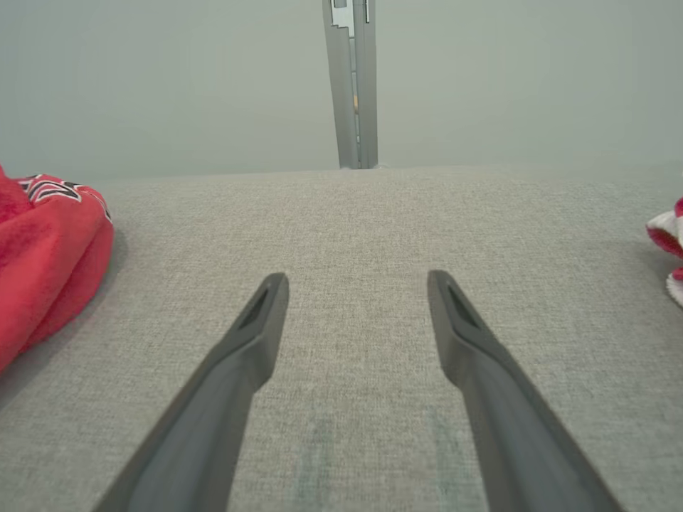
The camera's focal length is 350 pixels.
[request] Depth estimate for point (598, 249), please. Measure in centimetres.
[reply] Roughly 21.9cm
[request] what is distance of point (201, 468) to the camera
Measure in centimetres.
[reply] Roughly 5.7cm
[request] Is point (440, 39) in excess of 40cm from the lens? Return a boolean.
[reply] True
